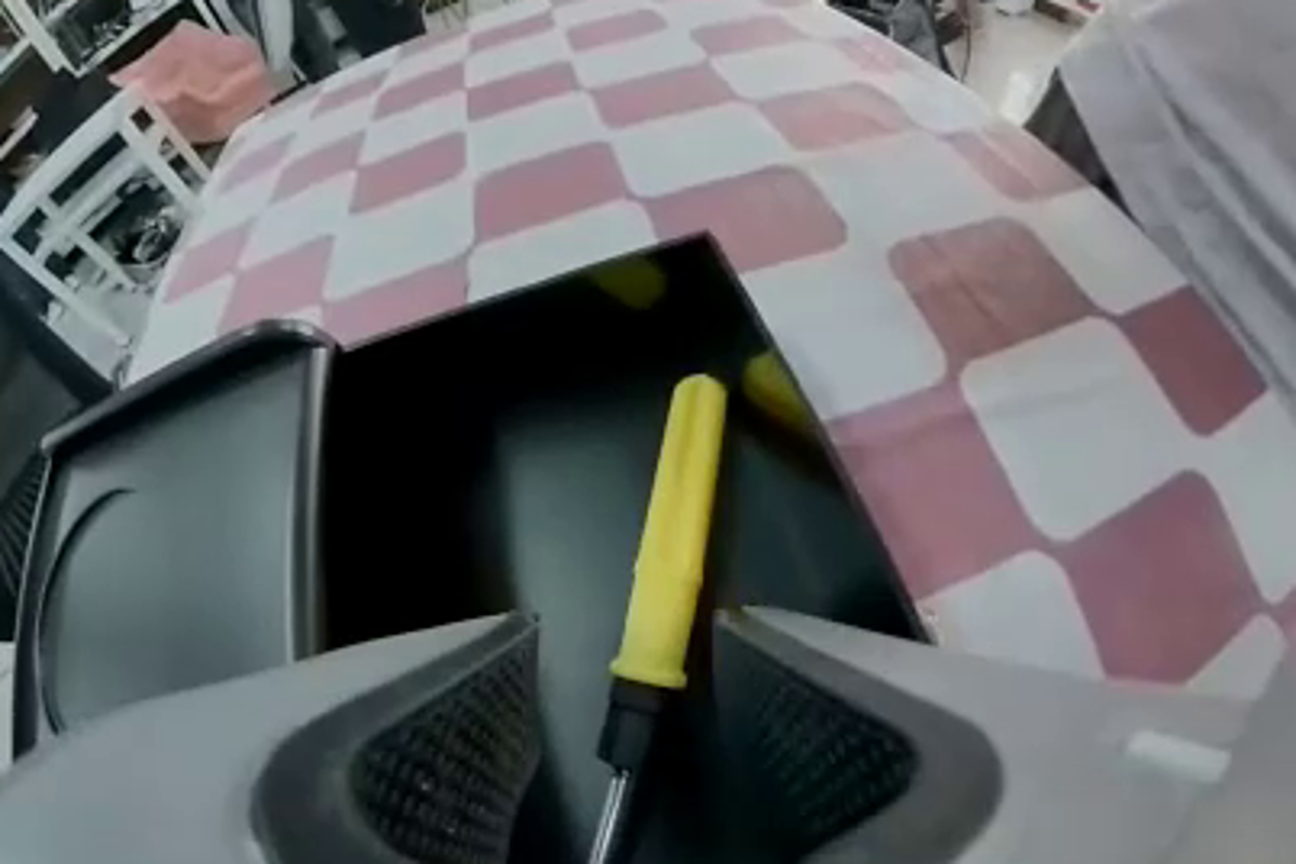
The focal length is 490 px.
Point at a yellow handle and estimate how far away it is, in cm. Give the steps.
Position in the image: (685, 478)
Edges: (647, 681), (712, 382)
Apparent size = sqrt((712 - 647)^2 + (681 - 382)^2) = 306 px
Physical size: about 9.2 cm
Depth = focal length * physical size / apparent size = 490 * 9.2 / 306 = 14.7 cm
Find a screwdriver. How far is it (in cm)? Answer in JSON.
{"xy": [649, 662], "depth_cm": 12.2}
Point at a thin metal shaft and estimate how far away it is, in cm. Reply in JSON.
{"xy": [620, 781], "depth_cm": 11.1}
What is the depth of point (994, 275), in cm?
18.6
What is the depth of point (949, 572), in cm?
13.5
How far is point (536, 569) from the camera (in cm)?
15.8
